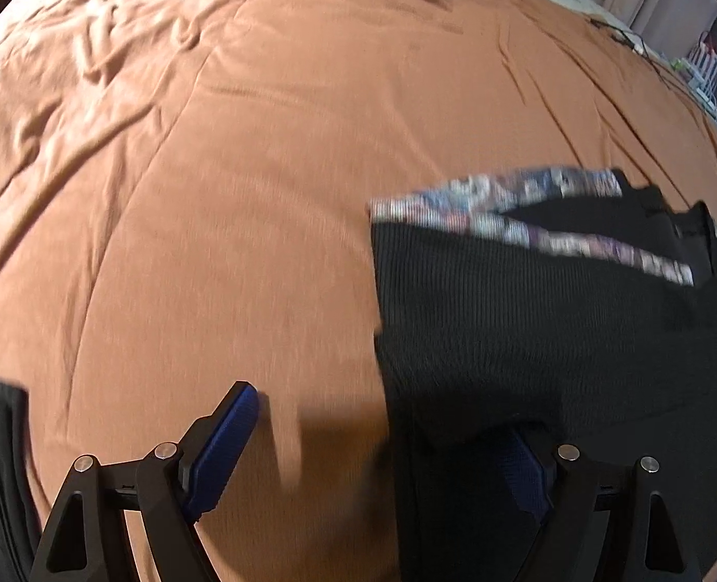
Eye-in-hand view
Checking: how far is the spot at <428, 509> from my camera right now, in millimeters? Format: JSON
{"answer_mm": 101}
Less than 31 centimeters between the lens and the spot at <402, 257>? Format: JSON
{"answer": true}
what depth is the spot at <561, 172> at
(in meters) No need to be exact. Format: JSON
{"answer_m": 0.16}
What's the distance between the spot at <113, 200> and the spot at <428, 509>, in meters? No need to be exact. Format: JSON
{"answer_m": 0.23}
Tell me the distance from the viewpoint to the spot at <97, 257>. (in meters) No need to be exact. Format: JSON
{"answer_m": 0.14}
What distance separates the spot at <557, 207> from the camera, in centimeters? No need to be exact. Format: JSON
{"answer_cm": 15}
